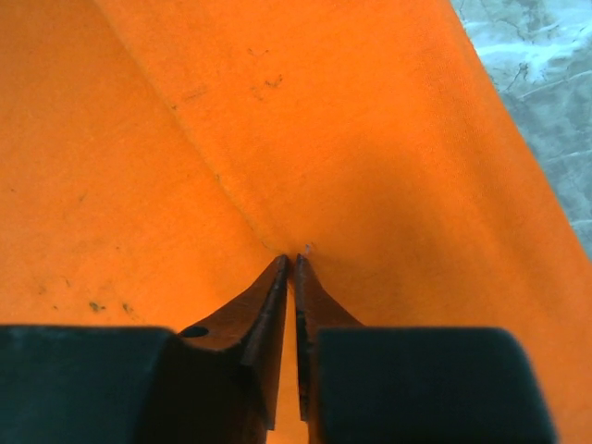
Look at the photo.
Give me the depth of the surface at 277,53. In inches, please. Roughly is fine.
5 in
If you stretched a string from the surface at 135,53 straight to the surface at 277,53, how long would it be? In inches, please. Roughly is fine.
2 in
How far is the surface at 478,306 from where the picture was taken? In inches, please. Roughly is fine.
6 in
